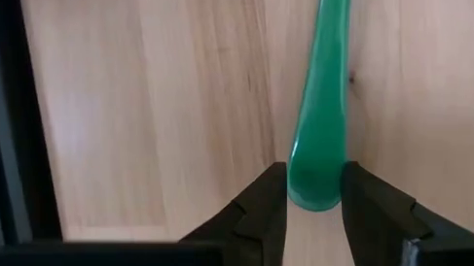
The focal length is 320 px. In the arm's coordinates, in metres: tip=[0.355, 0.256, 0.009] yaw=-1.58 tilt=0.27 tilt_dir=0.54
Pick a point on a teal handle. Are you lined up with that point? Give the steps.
Teal handle: pixel (318, 150)
Spot straight below the gripper: (316, 173)
Offset right in the image ≈ 0.001 m
Offset up in the image ≈ 0.008 m
Image right, in the arm's axes = (cos(yaw), sin(yaw)) = (cos(-1.58), sin(-1.58)) = (-0.009, -1.000)
Image up, in the arm's axes = (-sin(yaw), cos(yaw)) = (1.000, -0.009)
Move = offset right · image right + offset up · image up = 0.001 · (-0.009, -1.000) + 0.008 · (1.000, -0.009) = (0.008, -0.001) m
Goal = tip + move = (0.355, 0.256) + (0.008, -0.001) = (0.363, 0.255) m
Length of the move = √(0.008² + (-0.001)²) = 0.008 m
Lined up (within 0.02 m)? 0.008 < 0.02, so yes
